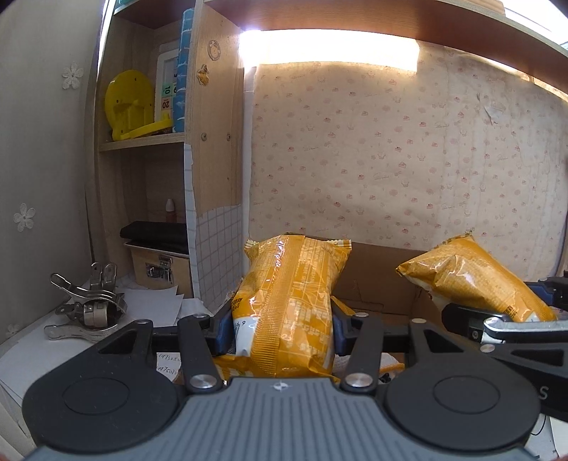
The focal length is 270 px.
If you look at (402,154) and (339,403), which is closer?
(339,403)

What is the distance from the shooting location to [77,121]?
25.1 cm

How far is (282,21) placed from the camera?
28.1 cm

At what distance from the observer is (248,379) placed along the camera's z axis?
62 mm

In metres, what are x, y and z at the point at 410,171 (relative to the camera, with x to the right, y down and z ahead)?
(0.183, -0.096, 0.333)

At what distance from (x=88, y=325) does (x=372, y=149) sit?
467 mm

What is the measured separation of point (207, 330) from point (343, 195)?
31.7 cm

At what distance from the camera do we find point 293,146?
37.6 cm

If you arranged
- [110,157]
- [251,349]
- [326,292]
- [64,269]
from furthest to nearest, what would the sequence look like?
[110,157]
[64,269]
[326,292]
[251,349]

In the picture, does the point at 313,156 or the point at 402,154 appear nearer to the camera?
the point at 402,154

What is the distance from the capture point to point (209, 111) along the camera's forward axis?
0.979ft

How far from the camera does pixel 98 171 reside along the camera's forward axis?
0.348m

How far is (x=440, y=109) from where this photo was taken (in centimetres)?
28.8

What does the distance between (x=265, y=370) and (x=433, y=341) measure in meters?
0.064

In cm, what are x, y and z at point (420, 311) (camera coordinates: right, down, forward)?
(20.4, 10.5, 33.6)

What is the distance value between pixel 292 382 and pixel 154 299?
15.44 inches

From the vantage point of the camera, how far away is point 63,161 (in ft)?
0.837

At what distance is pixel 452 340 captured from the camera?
0.073 metres

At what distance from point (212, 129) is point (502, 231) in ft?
1.502

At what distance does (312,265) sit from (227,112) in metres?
0.295

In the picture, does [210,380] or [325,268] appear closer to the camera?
[210,380]

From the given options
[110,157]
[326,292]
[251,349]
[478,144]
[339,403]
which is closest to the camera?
[339,403]

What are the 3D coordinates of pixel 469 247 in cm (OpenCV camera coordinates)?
(12.7, 0.5, 14.4)
